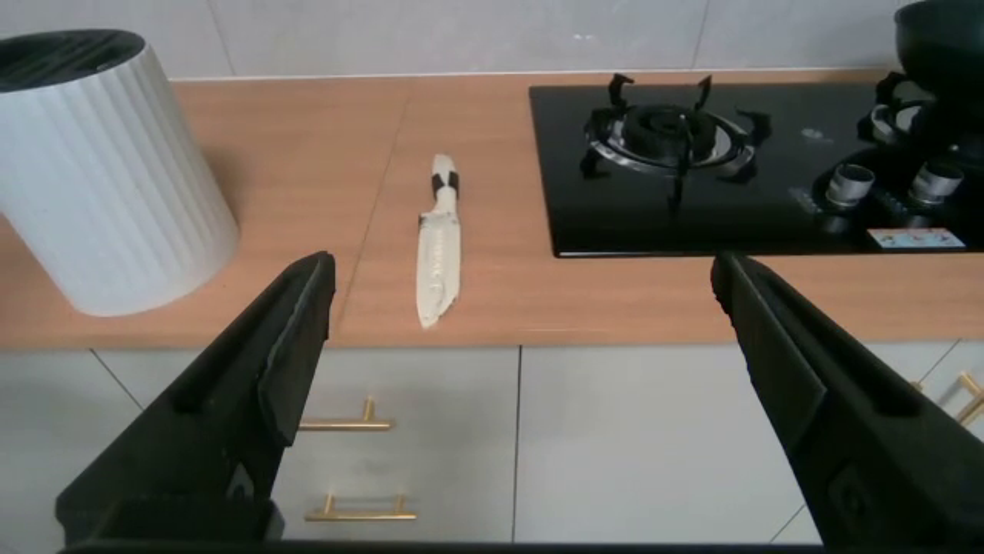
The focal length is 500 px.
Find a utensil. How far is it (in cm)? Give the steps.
Location: (438, 246)
Endpoints: (418, 240), (458, 242)
Apparent size = √((458 − 418)² + (242 − 240)²) = 40 px
Real size ≈ 4.1 cm
Depth = focal length × real size ÷ apparent size = 500 × 4.1 ÷ 40 = 51.2 cm
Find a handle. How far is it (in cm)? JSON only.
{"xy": [366, 423], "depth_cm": 52.3}
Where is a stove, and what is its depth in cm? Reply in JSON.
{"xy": [701, 170], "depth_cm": 61.5}
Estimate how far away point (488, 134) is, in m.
0.69
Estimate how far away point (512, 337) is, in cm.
43.9
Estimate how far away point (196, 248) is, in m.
0.45
